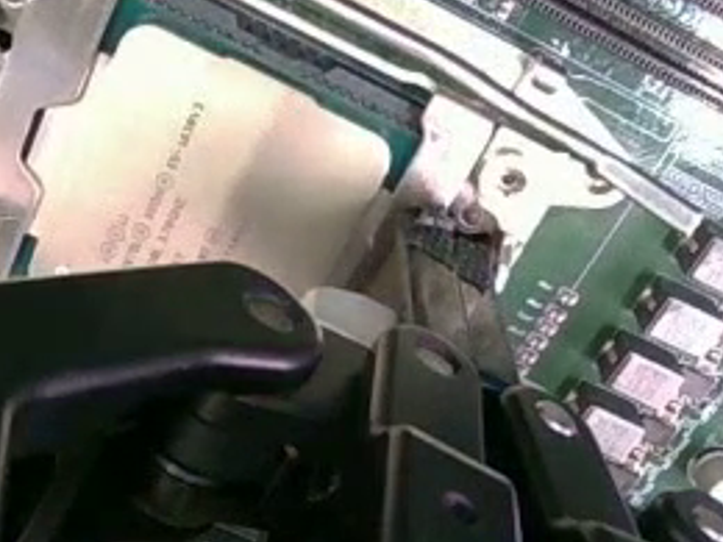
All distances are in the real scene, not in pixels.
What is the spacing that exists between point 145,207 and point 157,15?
0.025m

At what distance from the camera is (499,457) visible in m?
0.123

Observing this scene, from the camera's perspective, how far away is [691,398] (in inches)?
6.68

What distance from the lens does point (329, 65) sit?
0.471 feet

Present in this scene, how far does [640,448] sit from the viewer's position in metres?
0.174

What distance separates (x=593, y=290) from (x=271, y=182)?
0.051 meters

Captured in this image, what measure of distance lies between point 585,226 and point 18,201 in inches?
3.10

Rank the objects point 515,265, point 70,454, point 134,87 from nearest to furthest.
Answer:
1. point 70,454
2. point 134,87
3. point 515,265

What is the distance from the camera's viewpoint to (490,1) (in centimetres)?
14.3

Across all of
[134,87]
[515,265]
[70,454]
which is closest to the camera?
[70,454]

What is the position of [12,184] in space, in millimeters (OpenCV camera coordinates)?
(-47, -12, 148)

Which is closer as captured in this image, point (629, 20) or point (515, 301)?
point (629, 20)

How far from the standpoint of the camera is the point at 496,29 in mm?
145

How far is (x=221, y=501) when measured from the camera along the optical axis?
0.111 m

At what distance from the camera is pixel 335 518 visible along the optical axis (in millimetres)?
102

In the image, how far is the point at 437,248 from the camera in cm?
15.2

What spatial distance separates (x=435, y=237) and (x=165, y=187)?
0.122 feet

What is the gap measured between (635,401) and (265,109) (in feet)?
0.227

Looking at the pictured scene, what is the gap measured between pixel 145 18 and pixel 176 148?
17 millimetres

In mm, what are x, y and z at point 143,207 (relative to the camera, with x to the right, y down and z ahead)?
(-29, -8, 149)

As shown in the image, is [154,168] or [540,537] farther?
[154,168]

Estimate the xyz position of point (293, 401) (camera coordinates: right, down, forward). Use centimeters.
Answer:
(-0.7, 1.4, 11.4)

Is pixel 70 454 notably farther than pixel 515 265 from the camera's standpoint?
No
